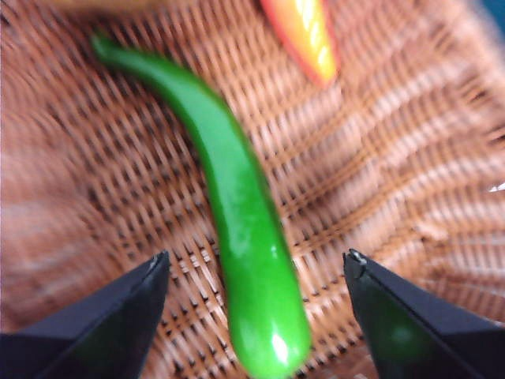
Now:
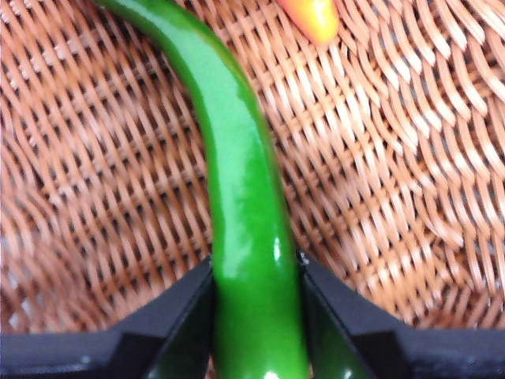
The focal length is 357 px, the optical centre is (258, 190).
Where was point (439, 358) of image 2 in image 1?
on the gripper
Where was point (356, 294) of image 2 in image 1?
on the gripper
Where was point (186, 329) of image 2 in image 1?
on the gripper
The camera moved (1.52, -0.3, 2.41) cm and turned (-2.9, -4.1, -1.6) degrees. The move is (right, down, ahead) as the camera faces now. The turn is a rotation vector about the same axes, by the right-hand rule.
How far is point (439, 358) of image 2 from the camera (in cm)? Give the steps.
In image 1: it moves with the camera, so can't triangulate
Depth by eye ≈ 6.0 cm
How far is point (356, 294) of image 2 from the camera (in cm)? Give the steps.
In image 1: it moves with the camera, so can't triangulate
Depth by eye ≈ 9.6 cm
